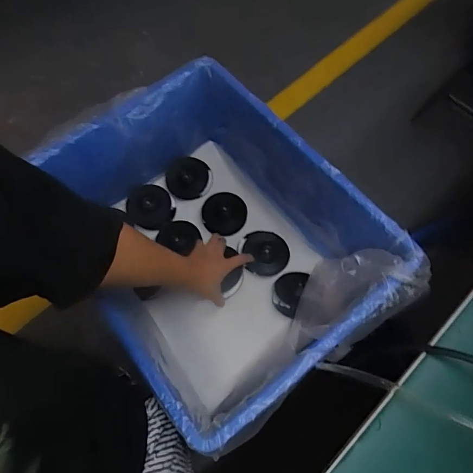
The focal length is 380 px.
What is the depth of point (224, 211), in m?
0.82
